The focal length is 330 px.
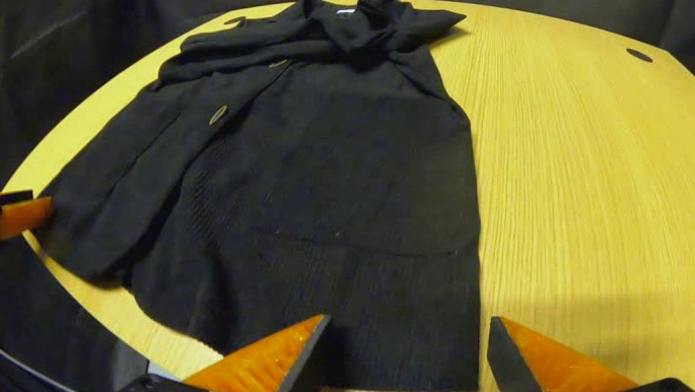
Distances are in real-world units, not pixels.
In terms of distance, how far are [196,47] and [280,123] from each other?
212 millimetres

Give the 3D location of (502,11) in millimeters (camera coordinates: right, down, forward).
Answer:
(289, -437, 533)

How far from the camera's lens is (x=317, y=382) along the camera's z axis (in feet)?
0.38

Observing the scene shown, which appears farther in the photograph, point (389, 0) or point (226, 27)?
point (226, 27)

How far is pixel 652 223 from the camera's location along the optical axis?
0.527 ft

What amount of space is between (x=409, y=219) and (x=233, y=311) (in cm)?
11.6

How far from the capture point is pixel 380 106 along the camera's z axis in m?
0.28

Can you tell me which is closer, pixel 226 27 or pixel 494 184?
pixel 494 184

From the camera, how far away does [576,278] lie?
0.485 feet

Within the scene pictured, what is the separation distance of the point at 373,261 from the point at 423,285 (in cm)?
3.1

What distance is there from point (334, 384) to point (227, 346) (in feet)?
0.20

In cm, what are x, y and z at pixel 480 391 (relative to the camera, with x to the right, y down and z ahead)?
(5.7, 10.0, 11.9)

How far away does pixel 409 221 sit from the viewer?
0.19 meters

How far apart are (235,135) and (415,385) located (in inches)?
9.52

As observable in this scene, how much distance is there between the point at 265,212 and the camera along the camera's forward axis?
0.21 meters

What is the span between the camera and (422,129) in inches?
9.92

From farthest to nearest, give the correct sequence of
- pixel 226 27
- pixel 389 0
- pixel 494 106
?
pixel 226 27 → pixel 389 0 → pixel 494 106

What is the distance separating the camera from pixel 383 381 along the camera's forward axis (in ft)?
0.43

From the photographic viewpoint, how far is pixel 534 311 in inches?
5.53

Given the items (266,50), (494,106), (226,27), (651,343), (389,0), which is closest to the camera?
(651,343)

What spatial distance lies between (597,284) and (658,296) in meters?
0.05

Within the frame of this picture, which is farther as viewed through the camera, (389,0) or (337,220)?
(389,0)

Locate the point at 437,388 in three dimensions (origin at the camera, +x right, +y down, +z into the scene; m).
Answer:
(0.038, 0.098, 0.123)
